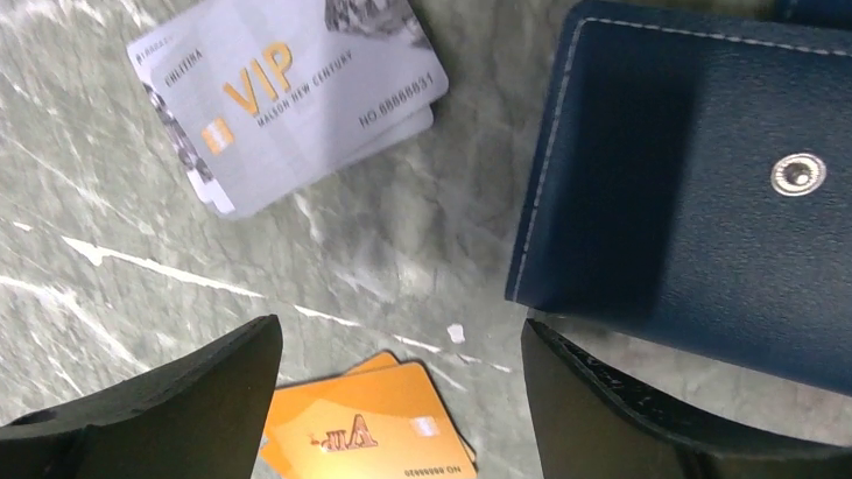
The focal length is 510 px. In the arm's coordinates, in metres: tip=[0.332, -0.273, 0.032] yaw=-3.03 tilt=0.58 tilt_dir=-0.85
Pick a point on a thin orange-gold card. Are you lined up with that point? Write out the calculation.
Thin orange-gold card: pixel (365, 443)
Where the gripper would land: (422, 302)
Offset right in the picture ≈ -0.024 m
Offset up in the picture ≈ -0.069 m
Picture right, in the arm's axes = (cos(yaw), sin(yaw)) = (cos(-3.03), sin(-3.03)) = (-0.994, -0.111)
Picture up, in the arm's axes = (-sin(yaw), cos(yaw)) = (0.111, -0.994)
Move = offset right * picture right + offset up * picture up = -0.024 * (-0.994, -0.111) + (-0.069) * (0.111, -0.994) = (0.016, 0.071) m
Target = tip + move = (0.332, -0.273) + (0.016, 0.071) = (0.348, -0.202) m
Distance to move = sqrt(0.016^2 + 0.071^2) = 0.073 m
Lined up (within 0.02 m)? 0.073 >= 0.02, so no
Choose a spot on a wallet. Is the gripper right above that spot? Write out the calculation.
Wallet: pixel (718, 236)
Where the gripper would land: (422, 302)
Offset right in the picture ≈ 0.076 m
Offset up in the picture ≈ 0.040 m
Picture right, in the arm's axes = (cos(yaw), sin(yaw)) = (cos(-3.03), sin(-3.03)) = (-0.994, -0.111)
Picture up, in the arm's axes = (-sin(yaw), cos(yaw)) = (0.111, -0.994)
Move = offset right * picture right + offset up * picture up = 0.076 * (-0.994, -0.111) + 0.040 * (0.111, -0.994) = (-0.071, -0.048) m
Target = tip + move = (0.332, -0.273) + (-0.071, -0.048) = (0.261, -0.321) m
Distance to move = sqrt((-0.071)^2 + (-0.048)^2) = 0.086 m
Lined up (within 0.02 m)? 0.086 >= 0.02, so no
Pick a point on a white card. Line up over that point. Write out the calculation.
White card: pixel (303, 69)
Where the gripper would land: (422, 302)
Offset right in the picture ≈ -0.033 m
Offset up in the picture ≈ 0.071 m
Picture right, in the arm's axes = (cos(yaw), sin(yaw)) = (cos(-3.03), sin(-3.03)) = (-0.994, -0.111)
Picture up, in the arm's axes = (-sin(yaw), cos(yaw)) = (0.111, -0.994)
Move = offset right * picture right + offset up * picture up = -0.033 * (-0.994, -0.111) + 0.071 * (0.111, -0.994) = (0.041, -0.067) m
Target = tip + move = (0.332, -0.273) + (0.041, -0.067) = (0.373, -0.340) m
Distance to move = sqrt(0.041^2 + (-0.067)^2) = 0.079 m
Already lined up (within 0.02 m)? 0.079 >= 0.02, so no
